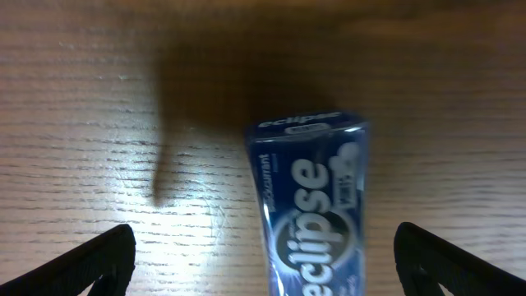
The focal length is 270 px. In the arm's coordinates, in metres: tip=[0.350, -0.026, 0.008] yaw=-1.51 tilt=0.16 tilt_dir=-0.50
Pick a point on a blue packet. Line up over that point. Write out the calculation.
Blue packet: pixel (307, 148)
Spot straight below the gripper: (260, 244)
Error right in the image ≈ 0.013 m
Error up in the image ≈ 0.037 m
Image right, in the arm's axes = (cos(yaw), sin(yaw)) = (cos(-1.51), sin(-1.51)) = (0.061, -0.998)
Image up, in the arm's axes = (-sin(yaw), cos(yaw)) = (0.998, 0.061)
Move = error right × image right + error up × image up = 0.013 × (0.061, -0.998) + 0.037 × (0.998, 0.061) = (0.038, -0.011) m
New position = tip + move = (0.350, -0.026) + (0.038, -0.011) = (0.388, -0.037) m
Distance to move = √(0.038² + (-0.011)²) = 0.040 m
Lined up to begin with (within 0.02 m)? 0.040 ≥ 0.02, so no
